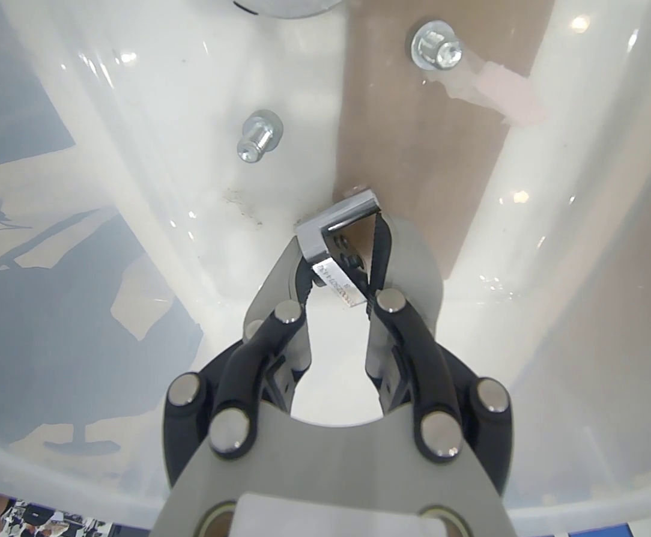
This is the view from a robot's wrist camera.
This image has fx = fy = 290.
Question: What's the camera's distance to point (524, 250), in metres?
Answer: 0.139 metres, roughly.

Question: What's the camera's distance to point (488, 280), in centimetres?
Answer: Somewhere near 15.5 centimetres.

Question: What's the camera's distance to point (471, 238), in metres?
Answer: That's 0.134 metres.

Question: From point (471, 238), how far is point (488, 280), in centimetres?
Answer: Somewhere around 3.6 centimetres.

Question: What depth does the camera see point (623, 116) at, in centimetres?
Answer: Looks like 9.1 centimetres.

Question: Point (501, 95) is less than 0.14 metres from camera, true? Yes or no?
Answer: yes

